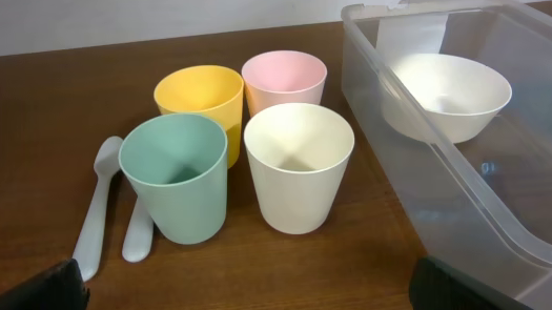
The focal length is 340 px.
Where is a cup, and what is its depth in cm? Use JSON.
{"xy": [298, 137], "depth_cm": 27.8}
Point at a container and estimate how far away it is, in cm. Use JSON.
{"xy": [519, 177], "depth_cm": 30.8}
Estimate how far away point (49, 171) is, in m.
0.350
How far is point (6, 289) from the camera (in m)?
0.255
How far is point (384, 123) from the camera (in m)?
0.298
